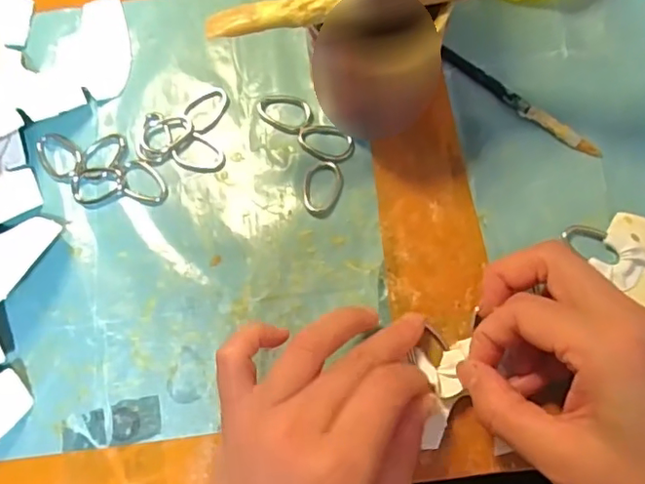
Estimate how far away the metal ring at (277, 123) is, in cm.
30.4
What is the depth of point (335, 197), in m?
0.290
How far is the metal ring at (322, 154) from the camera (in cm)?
30.0
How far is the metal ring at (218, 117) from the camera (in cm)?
30.8
